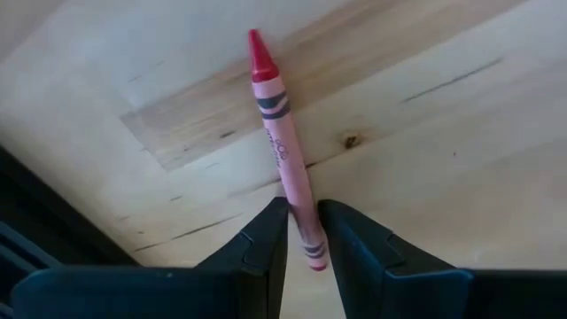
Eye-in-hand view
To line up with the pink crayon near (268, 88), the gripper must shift left.
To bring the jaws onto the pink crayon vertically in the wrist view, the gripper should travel five centimetres up.
